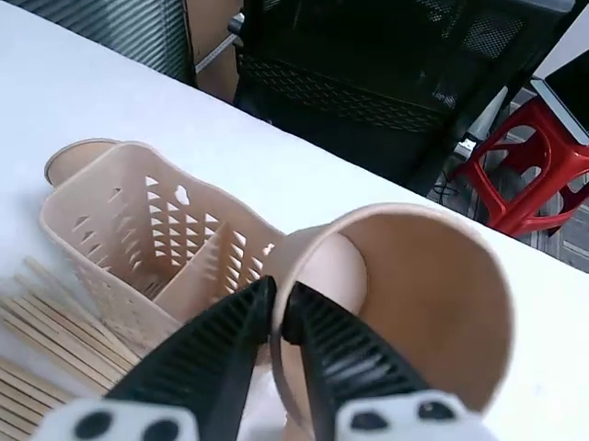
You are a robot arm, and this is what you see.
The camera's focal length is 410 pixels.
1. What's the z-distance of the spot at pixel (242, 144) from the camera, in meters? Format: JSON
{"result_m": 0.46}
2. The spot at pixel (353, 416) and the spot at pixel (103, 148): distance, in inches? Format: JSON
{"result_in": 13}
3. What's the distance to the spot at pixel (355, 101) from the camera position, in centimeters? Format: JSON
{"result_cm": 76}
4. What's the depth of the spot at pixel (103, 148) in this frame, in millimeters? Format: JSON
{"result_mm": 347}
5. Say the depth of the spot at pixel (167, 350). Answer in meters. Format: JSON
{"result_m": 0.10}
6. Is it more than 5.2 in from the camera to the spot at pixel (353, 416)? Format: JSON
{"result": false}
